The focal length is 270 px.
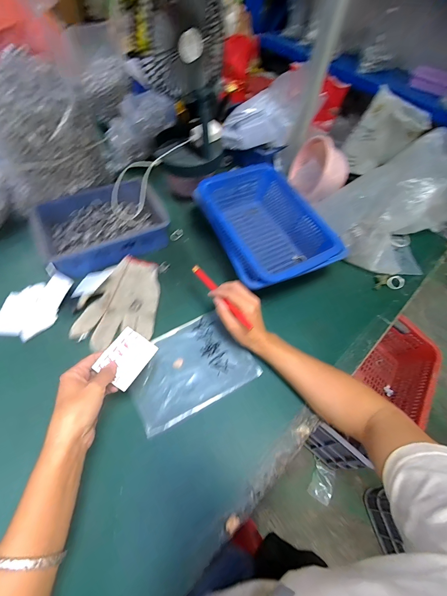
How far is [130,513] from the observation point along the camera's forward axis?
0.35 meters

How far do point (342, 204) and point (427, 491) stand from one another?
0.56 metres

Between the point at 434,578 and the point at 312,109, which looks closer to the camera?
the point at 434,578

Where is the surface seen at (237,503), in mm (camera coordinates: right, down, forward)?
(19, 275, 360)

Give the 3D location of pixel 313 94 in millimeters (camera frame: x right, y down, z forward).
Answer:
(208, -472, 626)

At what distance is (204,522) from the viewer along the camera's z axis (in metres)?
0.35

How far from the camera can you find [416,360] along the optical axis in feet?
3.28

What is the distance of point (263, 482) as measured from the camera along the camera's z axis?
37.5cm

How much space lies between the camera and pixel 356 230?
57.5 centimetres

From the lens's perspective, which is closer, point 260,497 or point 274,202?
point 260,497

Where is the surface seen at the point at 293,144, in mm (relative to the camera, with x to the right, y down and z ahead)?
(193, -419, 738)

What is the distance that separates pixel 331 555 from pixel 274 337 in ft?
3.05

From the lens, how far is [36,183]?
0.58m

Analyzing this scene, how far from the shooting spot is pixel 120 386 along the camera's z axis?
0.36 meters

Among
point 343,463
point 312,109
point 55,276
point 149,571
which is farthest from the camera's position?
point 343,463

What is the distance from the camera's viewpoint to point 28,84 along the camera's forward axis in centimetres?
48.6

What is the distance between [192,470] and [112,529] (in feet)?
0.38

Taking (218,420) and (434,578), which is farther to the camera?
(218,420)

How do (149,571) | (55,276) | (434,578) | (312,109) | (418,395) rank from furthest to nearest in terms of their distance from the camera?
(418,395)
(312,109)
(55,276)
(149,571)
(434,578)

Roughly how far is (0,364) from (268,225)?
571mm

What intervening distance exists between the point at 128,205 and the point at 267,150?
1.338ft

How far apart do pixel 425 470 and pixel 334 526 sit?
923 mm

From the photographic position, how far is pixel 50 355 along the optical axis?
1.515ft
